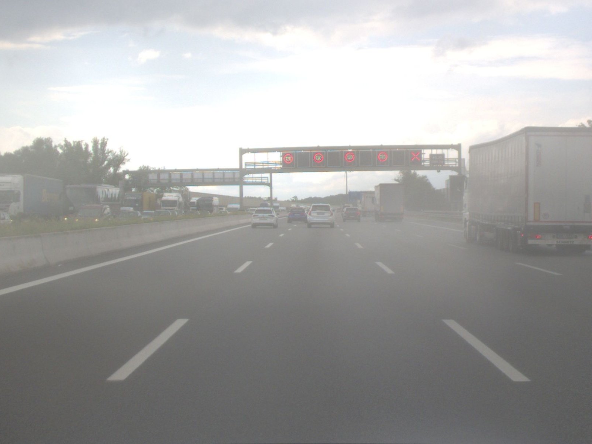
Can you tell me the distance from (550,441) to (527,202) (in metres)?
30.4

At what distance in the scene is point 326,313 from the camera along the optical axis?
59.8 feet

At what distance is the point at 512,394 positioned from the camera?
10.5m

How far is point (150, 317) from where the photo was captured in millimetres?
17562

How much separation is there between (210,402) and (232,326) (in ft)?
20.5

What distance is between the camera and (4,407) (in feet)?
31.6

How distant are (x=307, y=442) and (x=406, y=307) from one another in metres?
11.3

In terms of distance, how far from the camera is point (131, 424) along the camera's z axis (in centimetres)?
897

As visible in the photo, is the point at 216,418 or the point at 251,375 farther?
the point at 251,375

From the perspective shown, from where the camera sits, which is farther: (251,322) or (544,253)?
(544,253)

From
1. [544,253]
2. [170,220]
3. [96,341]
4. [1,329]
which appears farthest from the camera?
[170,220]

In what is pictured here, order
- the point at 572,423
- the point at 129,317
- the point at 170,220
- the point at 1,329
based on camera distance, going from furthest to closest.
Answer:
1. the point at 170,220
2. the point at 129,317
3. the point at 1,329
4. the point at 572,423

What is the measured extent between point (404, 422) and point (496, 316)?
9018mm

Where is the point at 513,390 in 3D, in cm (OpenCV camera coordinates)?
(181, 140, 1057)

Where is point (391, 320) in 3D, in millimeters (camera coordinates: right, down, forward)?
(1298, 1328, 17179)

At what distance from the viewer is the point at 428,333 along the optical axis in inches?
605

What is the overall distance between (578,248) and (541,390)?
28116 mm

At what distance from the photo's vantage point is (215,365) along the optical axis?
39.9 ft

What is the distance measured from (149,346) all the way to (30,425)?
5.09 metres

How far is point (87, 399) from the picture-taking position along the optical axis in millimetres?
10115

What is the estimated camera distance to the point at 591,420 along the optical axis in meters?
9.19

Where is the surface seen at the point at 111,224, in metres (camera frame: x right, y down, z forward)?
(-6.02, 0.06, 41.47)

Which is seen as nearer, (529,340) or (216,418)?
(216,418)
